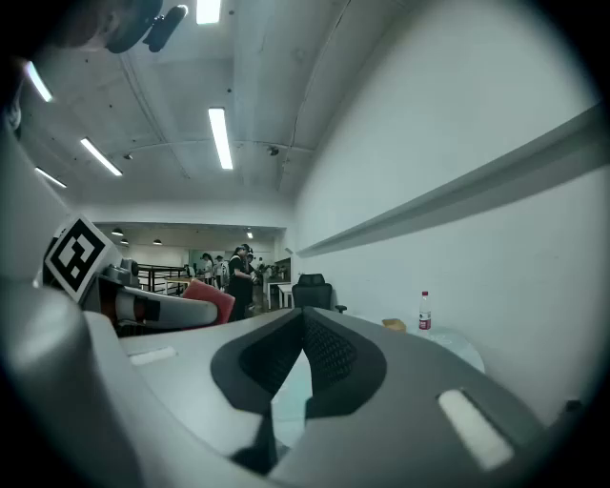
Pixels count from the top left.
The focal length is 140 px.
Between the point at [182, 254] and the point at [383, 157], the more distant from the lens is the point at [182, 254].
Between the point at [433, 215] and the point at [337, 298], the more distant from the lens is the point at [337, 298].
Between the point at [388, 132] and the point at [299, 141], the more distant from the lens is the point at [299, 141].
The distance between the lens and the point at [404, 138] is 0.700 metres.
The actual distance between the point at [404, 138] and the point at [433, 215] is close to 0.527 metres.
